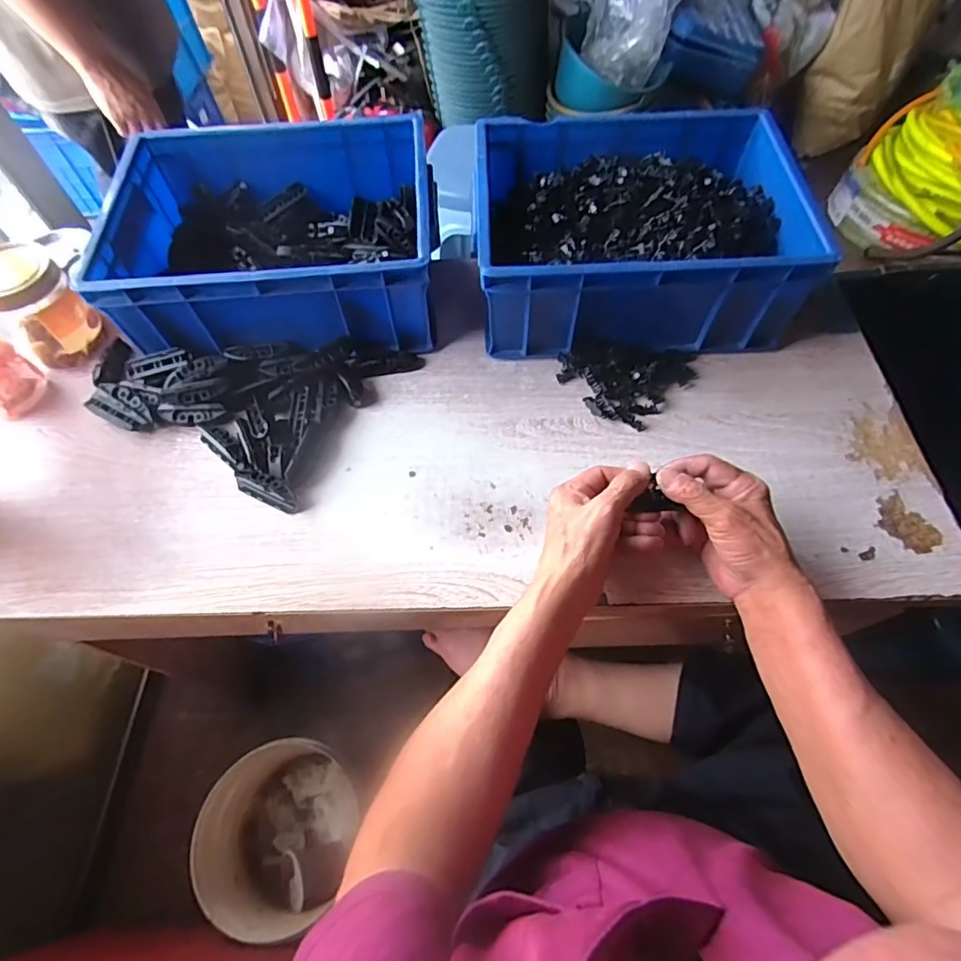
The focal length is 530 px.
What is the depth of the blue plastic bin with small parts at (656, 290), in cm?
61.7
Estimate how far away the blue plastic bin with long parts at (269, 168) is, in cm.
62.2
